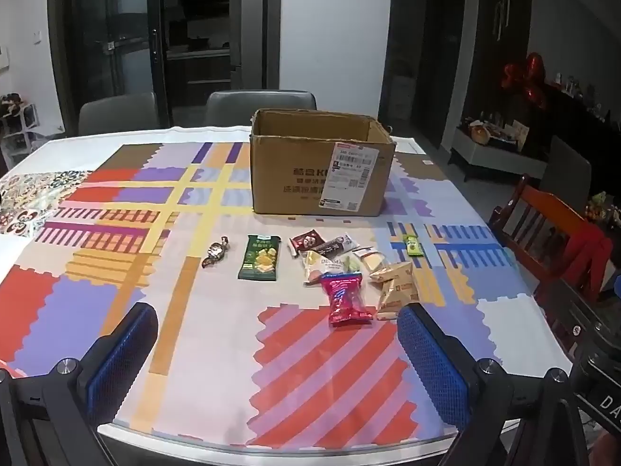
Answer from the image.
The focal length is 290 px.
How wide must the gripper open to fit around the green packet at pixel x=260, y=255? Round it. -> 5 cm
Can you tell me which is farther away, the candy at pixel x=342, y=288 or the brown cardboard box? -> the brown cardboard box
Report the point-to-point distance between the brown cardboard box at pixel x=292, y=142 and the green packet at pixel x=260, y=255. Round it. -> 18 cm
